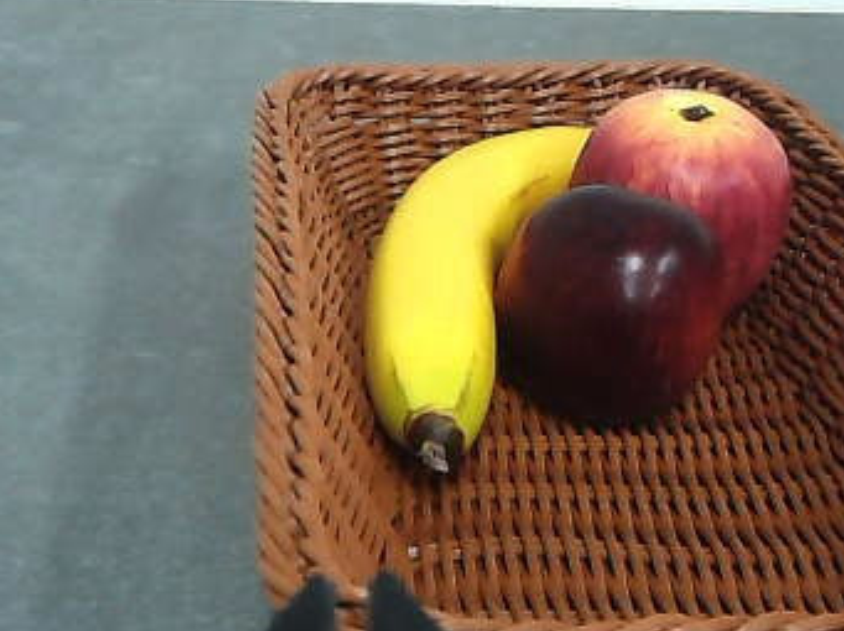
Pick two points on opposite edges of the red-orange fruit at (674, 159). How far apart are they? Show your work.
Actual size ≈ 6.7 cm
Edges: (617, 107), (777, 251)
Size in the image = √((777 − 617)² + (251 − 107)²) = 215 px
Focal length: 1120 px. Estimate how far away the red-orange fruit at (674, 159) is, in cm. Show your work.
Depth = focal length × actual size ÷ size in the image = 1120 × 6.7 ÷ 215 = 34.9 cm
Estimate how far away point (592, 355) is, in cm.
30.4
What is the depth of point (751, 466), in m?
0.315
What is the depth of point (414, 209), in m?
0.350
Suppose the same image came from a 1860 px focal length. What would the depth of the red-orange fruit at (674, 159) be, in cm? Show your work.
Depth = focal length × actual size ÷ size in the image = 1860 × 6.7 ÷ 215 = 58.0 cm
